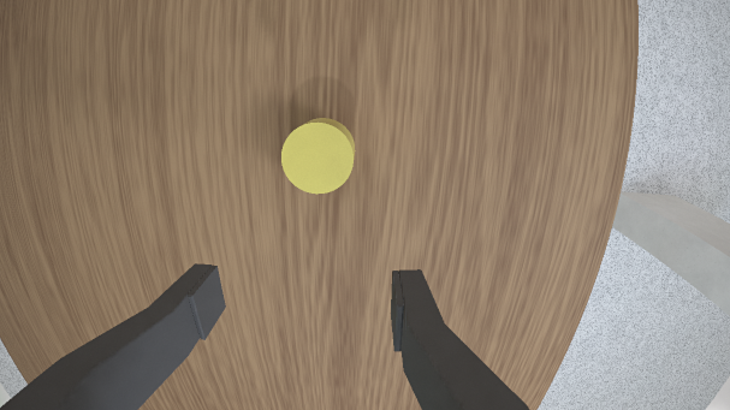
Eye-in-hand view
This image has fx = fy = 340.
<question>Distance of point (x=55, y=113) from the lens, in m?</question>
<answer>0.199 m</answer>
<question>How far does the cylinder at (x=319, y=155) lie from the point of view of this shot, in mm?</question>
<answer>186 mm</answer>
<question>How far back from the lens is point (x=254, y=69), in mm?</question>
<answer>196 mm</answer>
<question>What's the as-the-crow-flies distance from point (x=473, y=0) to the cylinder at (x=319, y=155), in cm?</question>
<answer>13.9 cm</answer>
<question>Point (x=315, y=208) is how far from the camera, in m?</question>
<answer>0.227 m</answer>
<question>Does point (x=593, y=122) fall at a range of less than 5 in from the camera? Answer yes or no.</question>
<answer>No</answer>
